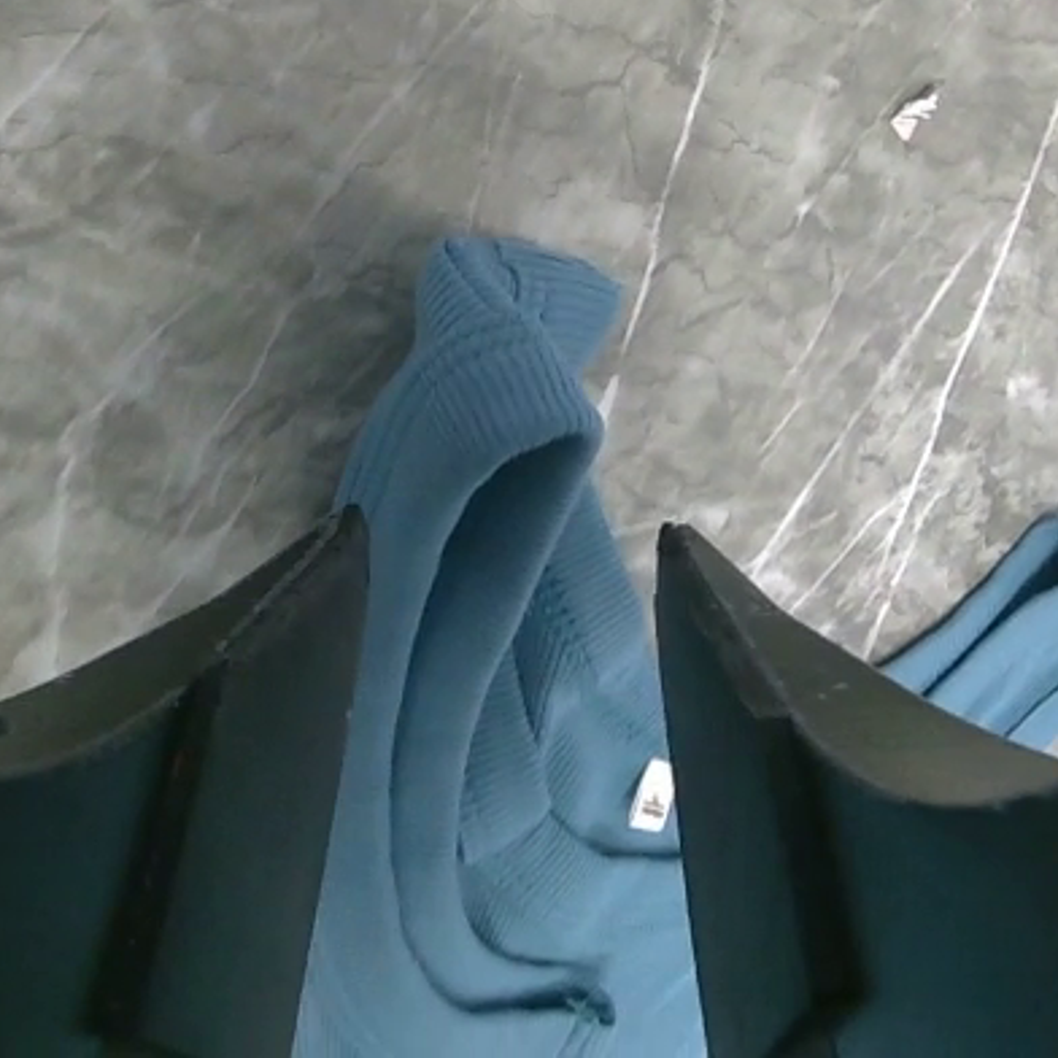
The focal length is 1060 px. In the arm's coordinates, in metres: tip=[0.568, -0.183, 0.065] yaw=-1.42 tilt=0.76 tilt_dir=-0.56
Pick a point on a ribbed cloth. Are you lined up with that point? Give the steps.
Ribbed cloth: at (497, 916)
Going straight down, the gripper lands at: (465, 508)
Error right in the picture ≈ 0.019 m
Error up in the picture ≈ -0.110 m
Picture right, in the arm's axes = (cos(yaw), sin(yaw)) = (cos(-1.42), sin(-1.42)) = (0.150, -0.989)
Picture up, in the arm's axes = (-sin(yaw), cos(yaw)) = (0.989, 0.150)
Move = error right × picture right + error up × picture up = 0.019 × (0.150, -0.989) + (-0.110) × (0.989, 0.150) = (-0.106, -0.035) m
New position = tip + move = (0.568, -0.183) + (-0.106, -0.035) = (0.462, -0.218) m
Length of the move = √((-0.106)² + (-0.035)²) = 0.112 m
Lined up (within 0.02 m)? 0.112 ≥ 0.02, so no
